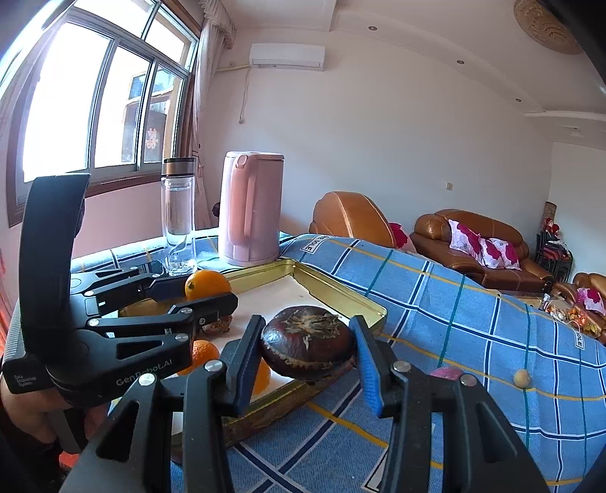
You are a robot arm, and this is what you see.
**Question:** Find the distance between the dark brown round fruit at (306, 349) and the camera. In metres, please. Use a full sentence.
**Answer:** The distance between the lens and the dark brown round fruit at (306, 349) is 0.1 meters.

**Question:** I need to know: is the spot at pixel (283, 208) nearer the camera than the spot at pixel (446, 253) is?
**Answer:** no

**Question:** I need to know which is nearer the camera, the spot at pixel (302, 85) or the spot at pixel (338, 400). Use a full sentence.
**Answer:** Of the spot at pixel (302, 85) and the spot at pixel (338, 400), the lower depth value goes to the spot at pixel (338, 400).

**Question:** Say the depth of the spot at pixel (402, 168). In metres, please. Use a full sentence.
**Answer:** Relative to the camera, the spot at pixel (402, 168) sits at a depth of 2.3 meters.

